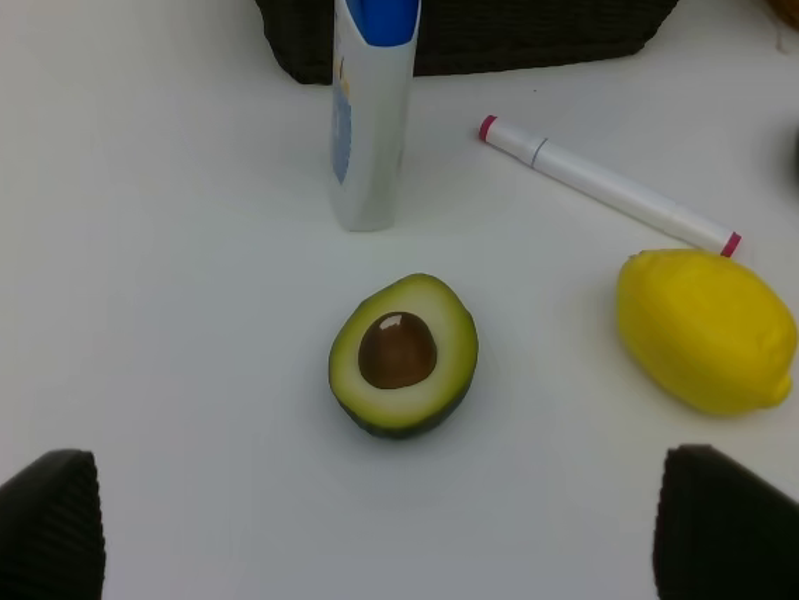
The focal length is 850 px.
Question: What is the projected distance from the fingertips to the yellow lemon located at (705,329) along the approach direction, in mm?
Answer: Roughly 233 millimetres ahead of the tips.

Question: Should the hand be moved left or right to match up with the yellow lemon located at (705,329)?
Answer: From what I can see, right.

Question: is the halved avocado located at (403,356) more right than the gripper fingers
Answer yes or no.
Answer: yes

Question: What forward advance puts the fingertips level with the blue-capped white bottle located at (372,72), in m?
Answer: Estimated 0.275 metres.

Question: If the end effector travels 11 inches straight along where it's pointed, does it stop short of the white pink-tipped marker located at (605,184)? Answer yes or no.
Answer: yes

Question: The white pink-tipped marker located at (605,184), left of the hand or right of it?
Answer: Right, judging by the image.

